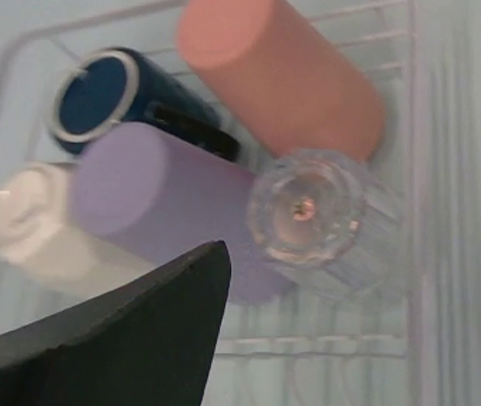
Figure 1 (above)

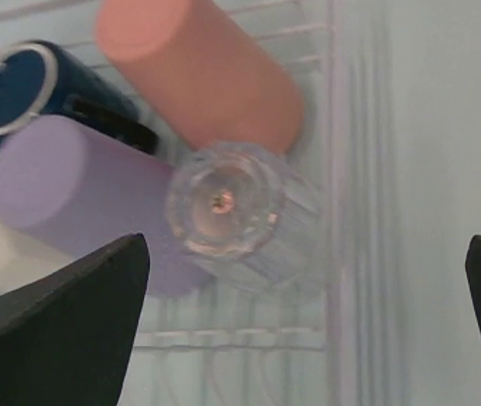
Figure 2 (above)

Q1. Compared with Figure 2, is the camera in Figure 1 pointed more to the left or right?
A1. Left

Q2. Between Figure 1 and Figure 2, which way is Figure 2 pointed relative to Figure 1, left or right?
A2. Right

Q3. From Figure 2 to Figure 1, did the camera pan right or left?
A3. Left

